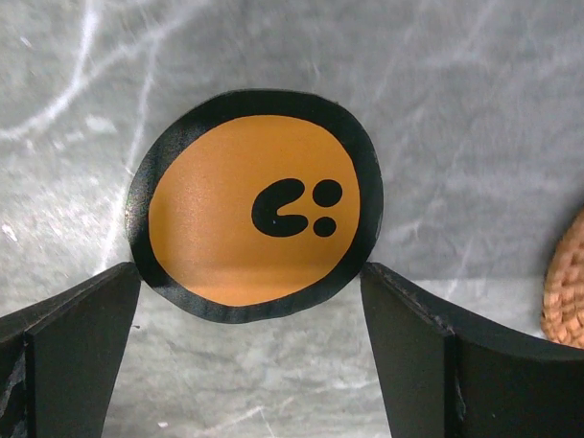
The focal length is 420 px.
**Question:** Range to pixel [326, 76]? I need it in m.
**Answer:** 0.124m

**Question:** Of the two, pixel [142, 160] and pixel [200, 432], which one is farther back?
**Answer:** Pixel [200, 432]

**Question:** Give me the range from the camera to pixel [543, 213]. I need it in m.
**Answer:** 0.148m

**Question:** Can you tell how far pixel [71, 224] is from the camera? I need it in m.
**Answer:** 0.140m

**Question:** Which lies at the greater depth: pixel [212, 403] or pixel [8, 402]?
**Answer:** Pixel [212, 403]

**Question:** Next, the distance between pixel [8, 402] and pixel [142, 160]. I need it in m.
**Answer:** 0.079m

